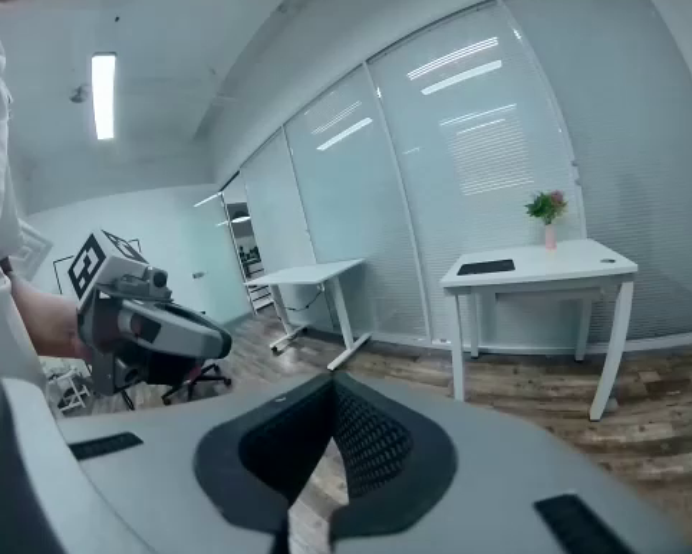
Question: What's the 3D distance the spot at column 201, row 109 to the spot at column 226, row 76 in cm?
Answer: 84 centimetres

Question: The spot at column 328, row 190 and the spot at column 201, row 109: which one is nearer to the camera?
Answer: the spot at column 328, row 190

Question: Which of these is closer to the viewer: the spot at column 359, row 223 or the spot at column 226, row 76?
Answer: the spot at column 359, row 223

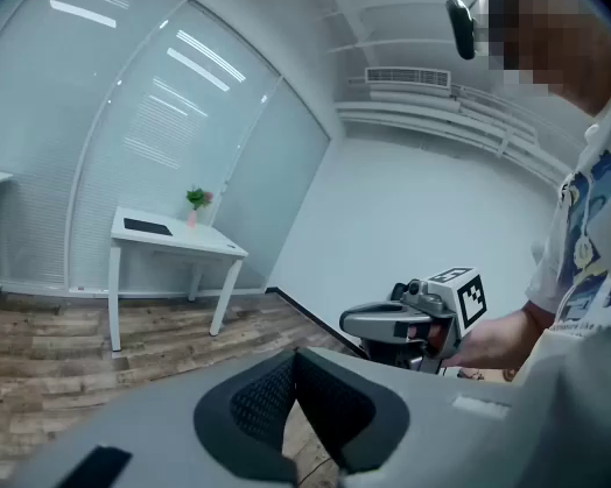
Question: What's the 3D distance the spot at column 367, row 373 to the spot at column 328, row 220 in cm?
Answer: 237 centimetres

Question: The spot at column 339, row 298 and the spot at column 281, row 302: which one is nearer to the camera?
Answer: the spot at column 339, row 298

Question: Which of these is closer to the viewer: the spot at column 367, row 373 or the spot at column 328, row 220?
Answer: the spot at column 367, row 373

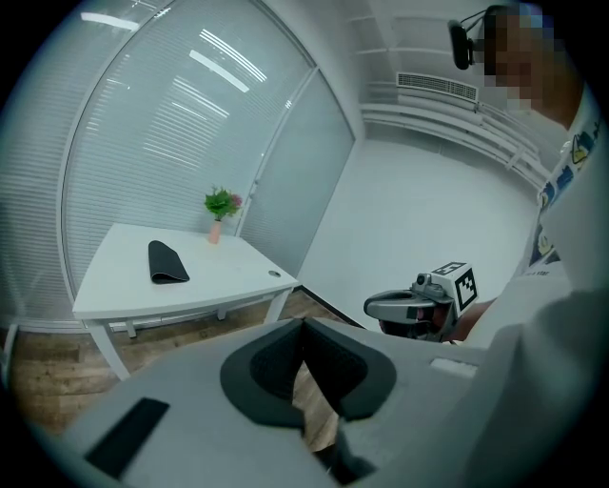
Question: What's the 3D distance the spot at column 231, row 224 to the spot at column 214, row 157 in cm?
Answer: 47 centimetres

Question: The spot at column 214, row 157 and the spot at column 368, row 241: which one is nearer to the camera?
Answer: the spot at column 214, row 157

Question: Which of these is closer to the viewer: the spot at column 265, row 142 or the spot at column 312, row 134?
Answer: the spot at column 265, row 142

